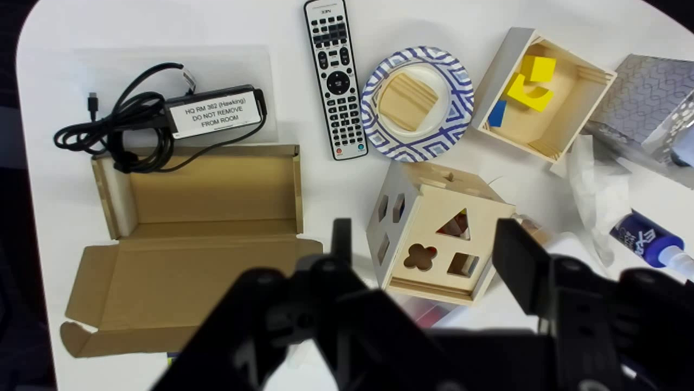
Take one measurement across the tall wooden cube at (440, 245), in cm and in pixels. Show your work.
True size: about 19.1 cm
Edges: (426, 298), (460, 170)
Size in the image = sqrt((460 - 426)^2 + (298 - 170)^2) = 132 px
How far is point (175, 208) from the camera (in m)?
0.58
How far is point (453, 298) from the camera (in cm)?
54.0
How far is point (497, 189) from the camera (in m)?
0.63
